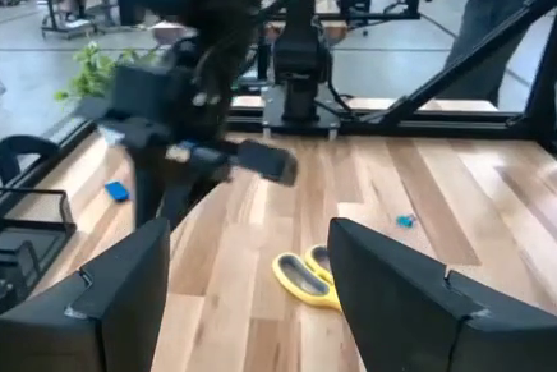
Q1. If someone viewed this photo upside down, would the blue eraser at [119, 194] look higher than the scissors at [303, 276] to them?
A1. no

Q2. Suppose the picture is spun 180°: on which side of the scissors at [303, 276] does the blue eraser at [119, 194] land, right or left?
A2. right

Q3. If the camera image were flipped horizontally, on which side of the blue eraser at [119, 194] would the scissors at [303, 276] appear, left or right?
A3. left

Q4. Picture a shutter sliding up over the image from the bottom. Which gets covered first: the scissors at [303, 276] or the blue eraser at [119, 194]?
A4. the scissors

